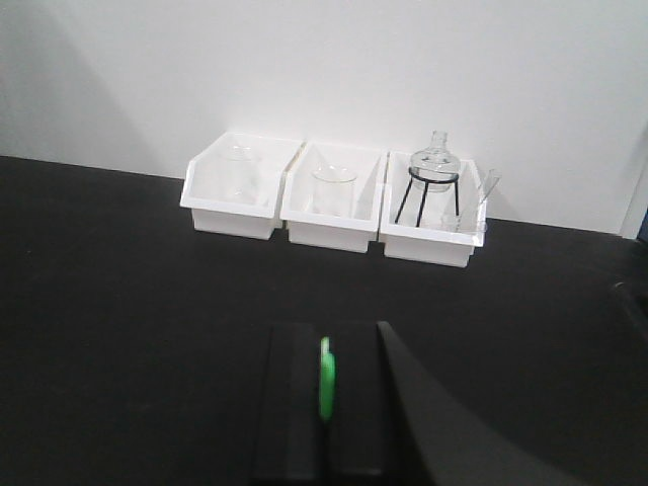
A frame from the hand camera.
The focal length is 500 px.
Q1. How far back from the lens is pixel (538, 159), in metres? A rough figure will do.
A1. ~0.92 metres

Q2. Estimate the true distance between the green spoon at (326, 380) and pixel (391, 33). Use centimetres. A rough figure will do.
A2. ~85 centimetres

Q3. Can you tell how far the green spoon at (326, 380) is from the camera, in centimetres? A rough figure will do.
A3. ~9 centimetres

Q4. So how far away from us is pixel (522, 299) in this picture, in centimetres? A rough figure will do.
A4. ~73 centimetres

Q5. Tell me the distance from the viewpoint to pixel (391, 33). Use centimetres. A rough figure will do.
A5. ~86 centimetres

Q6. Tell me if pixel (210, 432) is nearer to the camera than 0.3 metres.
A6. no

